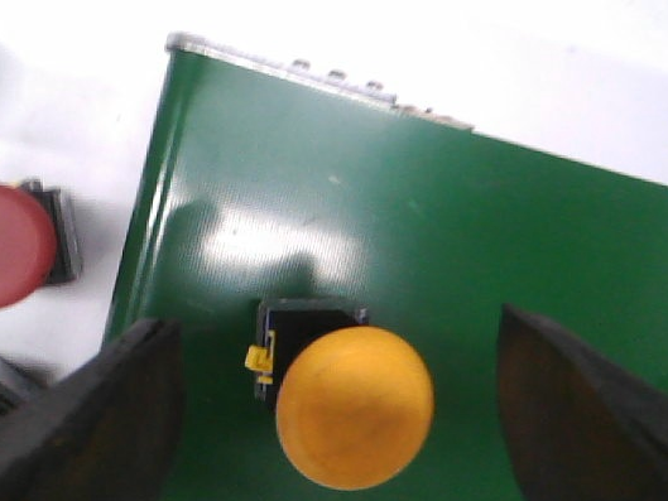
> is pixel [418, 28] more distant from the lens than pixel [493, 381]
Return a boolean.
True
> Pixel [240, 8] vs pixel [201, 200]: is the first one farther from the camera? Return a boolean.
True
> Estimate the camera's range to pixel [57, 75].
Roughly 25.7 cm from the viewpoint.
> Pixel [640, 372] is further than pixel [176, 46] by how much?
Roughly 5.1 cm farther from the camera.
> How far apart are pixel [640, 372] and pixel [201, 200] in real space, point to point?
~18.6 cm
